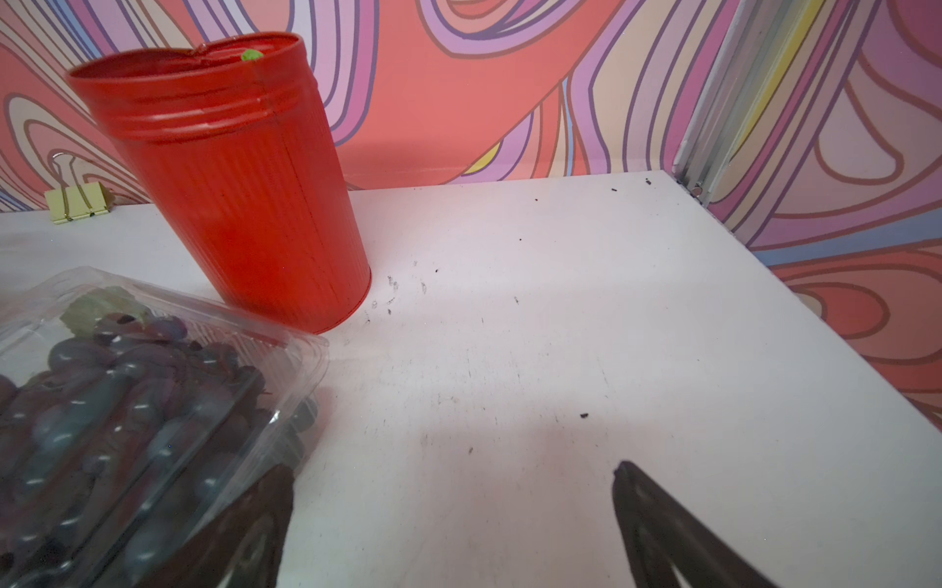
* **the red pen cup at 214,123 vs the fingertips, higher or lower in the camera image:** Higher.
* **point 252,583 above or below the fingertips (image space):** Below.
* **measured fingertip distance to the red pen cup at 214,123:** 7.0 inches.
